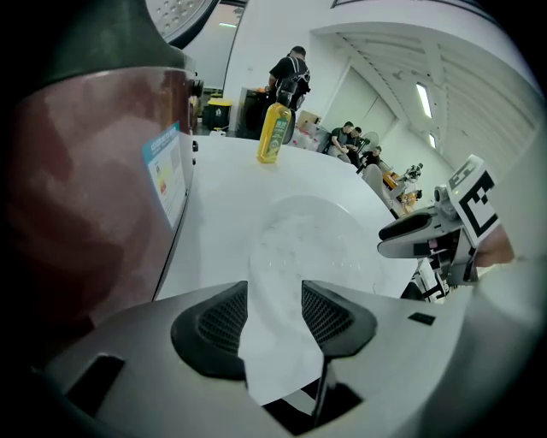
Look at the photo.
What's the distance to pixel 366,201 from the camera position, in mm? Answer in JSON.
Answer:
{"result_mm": 399}
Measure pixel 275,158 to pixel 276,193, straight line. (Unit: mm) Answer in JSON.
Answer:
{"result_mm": 128}
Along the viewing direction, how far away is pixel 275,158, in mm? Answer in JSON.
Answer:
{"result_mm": 333}
